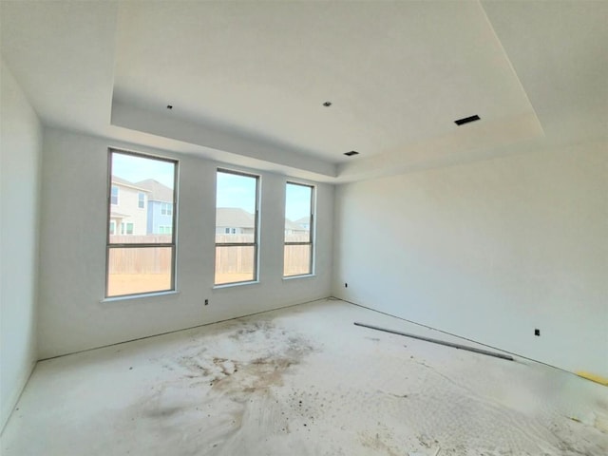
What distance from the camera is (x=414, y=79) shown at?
2359 mm

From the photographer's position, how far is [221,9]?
1.67 meters

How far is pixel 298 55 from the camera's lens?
2080mm

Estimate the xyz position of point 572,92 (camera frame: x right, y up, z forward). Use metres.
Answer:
(2.15, 1.08, 2.09)

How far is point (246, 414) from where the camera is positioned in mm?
2184

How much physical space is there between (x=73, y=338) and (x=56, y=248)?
3.60ft

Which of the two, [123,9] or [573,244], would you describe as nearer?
[123,9]

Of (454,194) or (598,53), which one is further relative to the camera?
(454,194)

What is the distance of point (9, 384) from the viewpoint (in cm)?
209

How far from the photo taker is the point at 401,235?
483cm

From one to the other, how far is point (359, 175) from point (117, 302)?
14.3 ft

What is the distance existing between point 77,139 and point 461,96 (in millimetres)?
4335

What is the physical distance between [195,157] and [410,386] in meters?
4.13

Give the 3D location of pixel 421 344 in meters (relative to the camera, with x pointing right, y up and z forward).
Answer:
(1.65, -1.63, 3.67)

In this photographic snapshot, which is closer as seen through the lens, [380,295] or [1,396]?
[1,396]

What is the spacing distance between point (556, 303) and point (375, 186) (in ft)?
10.4

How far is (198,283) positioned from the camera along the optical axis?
13.5ft

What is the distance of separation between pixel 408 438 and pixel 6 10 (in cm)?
362

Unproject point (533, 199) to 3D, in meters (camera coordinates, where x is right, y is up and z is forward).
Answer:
(2.96, 0.36, 3.38)

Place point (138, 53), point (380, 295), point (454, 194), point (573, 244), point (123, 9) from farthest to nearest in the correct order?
point (380, 295) → point (454, 194) → point (573, 244) → point (138, 53) → point (123, 9)

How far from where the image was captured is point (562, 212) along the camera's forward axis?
10.3 ft

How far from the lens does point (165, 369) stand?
2.84 metres

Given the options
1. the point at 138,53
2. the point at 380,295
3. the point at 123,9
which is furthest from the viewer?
the point at 380,295
